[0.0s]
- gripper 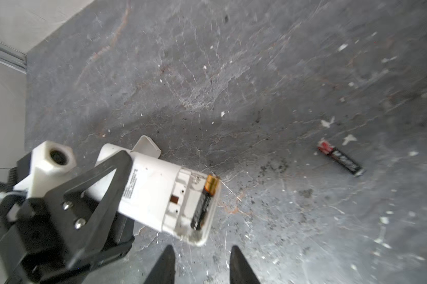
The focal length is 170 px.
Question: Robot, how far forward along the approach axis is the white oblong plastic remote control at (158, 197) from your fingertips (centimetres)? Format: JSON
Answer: {"result_cm": 5.4}

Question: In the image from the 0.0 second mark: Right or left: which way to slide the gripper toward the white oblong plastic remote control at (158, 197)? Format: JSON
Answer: {"result": "left"}

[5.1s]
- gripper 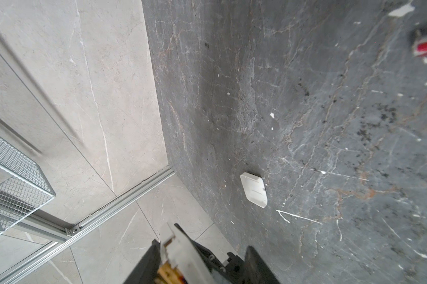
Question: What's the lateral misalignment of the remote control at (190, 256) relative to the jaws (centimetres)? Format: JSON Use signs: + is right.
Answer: {"right_cm": -0.4}

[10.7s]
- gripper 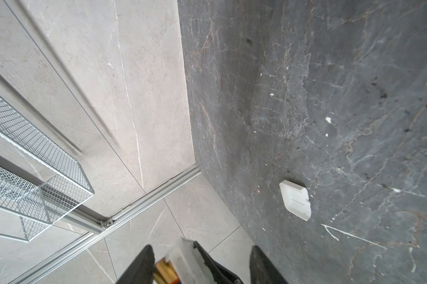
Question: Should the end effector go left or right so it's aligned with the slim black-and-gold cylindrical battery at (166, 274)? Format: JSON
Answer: {"result": "left"}

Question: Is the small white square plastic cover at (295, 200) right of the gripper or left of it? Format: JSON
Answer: {"result": "right"}

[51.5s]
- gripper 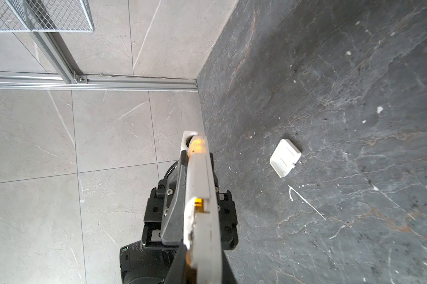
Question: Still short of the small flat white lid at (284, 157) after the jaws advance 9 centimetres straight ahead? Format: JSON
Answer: {"result": true}

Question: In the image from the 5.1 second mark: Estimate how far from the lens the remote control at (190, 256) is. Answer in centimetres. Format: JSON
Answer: {"result_cm": 7.0}

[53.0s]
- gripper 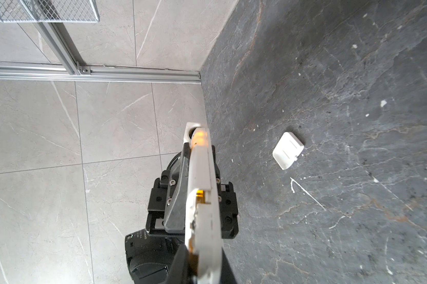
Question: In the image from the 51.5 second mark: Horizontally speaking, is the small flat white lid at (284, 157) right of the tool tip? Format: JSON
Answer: {"result": true}

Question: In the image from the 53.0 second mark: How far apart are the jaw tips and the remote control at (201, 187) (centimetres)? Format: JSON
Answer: {"result_cm": 3.4}

